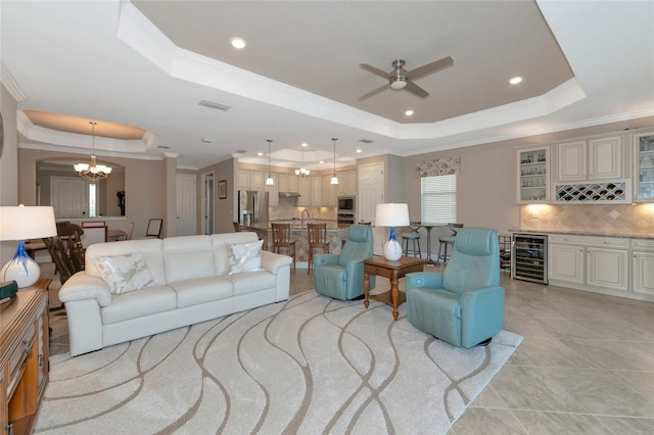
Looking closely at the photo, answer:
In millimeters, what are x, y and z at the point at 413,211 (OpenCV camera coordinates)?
(2132, -139, 7352)

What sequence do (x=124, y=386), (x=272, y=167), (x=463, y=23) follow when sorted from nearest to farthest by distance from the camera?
(x=124, y=386) → (x=463, y=23) → (x=272, y=167)

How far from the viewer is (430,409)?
1.92m

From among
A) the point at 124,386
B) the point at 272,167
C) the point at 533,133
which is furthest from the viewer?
the point at 272,167

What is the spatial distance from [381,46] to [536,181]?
13.1 feet

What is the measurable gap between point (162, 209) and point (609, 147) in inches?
367

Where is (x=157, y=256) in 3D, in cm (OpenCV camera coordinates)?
(-198, 46, 349)

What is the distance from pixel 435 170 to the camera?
6887 millimetres

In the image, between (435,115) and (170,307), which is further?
(435,115)

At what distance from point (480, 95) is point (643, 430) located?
4.21 metres

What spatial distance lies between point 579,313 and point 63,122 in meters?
9.06

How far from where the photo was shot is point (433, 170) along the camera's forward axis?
22.7 ft

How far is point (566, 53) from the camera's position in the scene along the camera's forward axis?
9.20 ft

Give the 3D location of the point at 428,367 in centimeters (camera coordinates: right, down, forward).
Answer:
(82, 121, 241)

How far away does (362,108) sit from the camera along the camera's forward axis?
16.8 feet

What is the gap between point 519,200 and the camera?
5.44m

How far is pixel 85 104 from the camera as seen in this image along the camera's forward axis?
4090 millimetres

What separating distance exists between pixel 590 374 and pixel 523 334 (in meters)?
0.71

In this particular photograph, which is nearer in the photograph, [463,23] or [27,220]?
[27,220]

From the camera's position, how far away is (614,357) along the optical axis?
2568 mm

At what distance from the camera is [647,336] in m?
2.98

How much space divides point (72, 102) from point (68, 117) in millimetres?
2166

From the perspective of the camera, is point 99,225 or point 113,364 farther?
point 99,225
